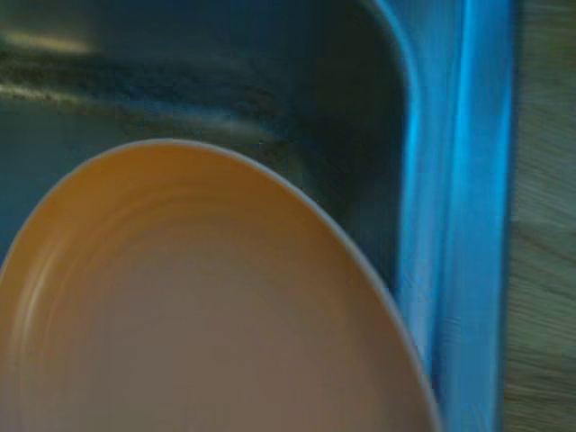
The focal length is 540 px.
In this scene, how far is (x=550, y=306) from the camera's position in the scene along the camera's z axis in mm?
333

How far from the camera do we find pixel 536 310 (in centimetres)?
33.3
